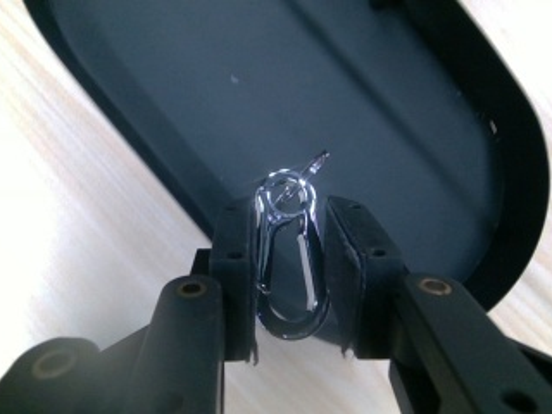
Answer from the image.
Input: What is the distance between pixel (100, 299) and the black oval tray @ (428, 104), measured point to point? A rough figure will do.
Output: 20 cm
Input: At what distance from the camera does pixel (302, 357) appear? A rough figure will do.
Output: 21 cm
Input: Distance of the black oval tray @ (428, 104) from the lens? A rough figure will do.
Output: 20 cm
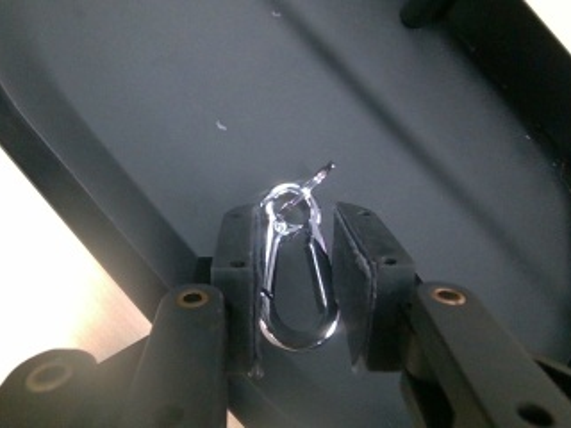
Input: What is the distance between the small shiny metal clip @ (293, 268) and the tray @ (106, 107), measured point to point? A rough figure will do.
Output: 10 cm
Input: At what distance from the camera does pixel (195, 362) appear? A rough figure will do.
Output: 6 cm
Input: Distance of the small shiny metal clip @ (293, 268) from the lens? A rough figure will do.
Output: 15 cm
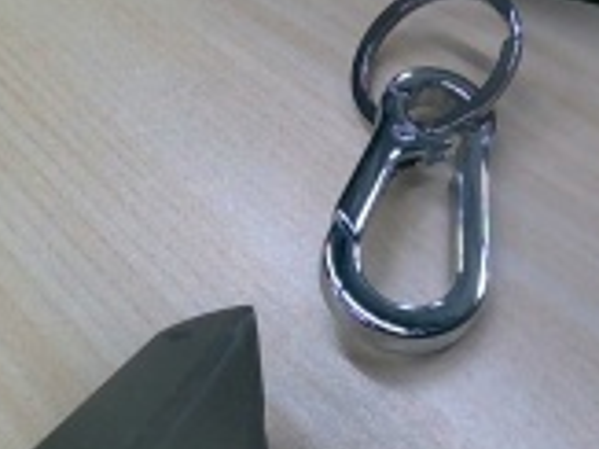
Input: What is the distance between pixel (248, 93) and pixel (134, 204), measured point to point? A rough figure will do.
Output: 3 cm
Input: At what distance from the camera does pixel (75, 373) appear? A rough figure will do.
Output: 12 cm
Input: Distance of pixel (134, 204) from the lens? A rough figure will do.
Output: 13 cm
